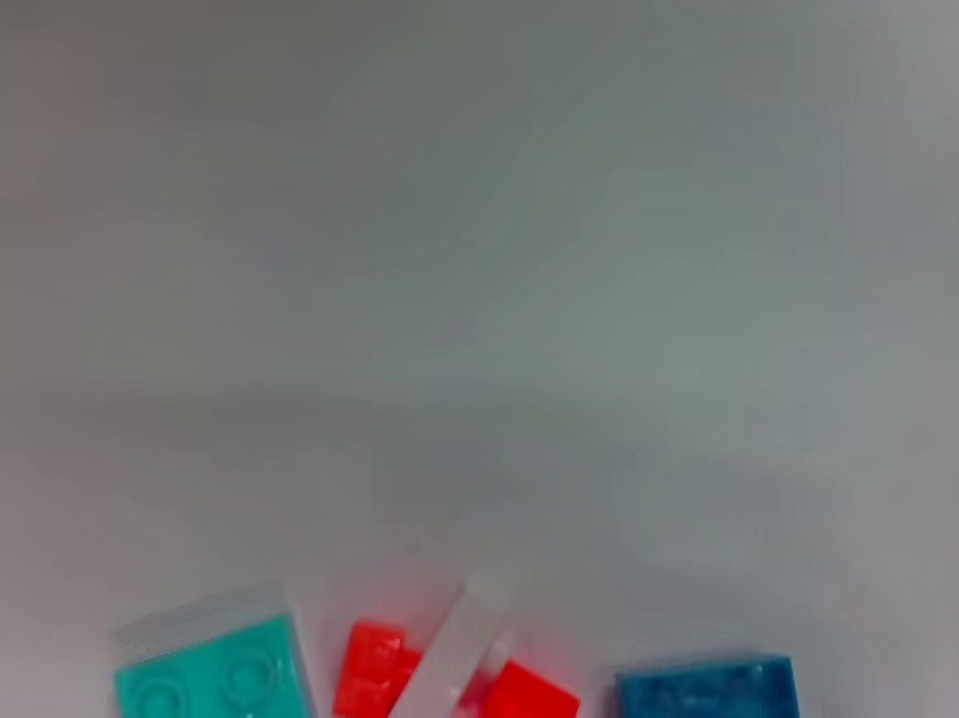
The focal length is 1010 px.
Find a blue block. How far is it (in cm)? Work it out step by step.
Pixel: (709, 693)
Endpoints: (614, 686), (795, 686)
Span in pixels = 795 - 614 = 181 px
Actual span: about 3.3 cm
Distance from the camera = focal length * actual span / span in pixels = 1010 * 3.3 / 181 = 18.4 cm
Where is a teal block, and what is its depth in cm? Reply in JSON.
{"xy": [218, 687], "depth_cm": 17.9}
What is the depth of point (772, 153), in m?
0.216
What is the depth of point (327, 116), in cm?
21.1
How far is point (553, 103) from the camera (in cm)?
21.5
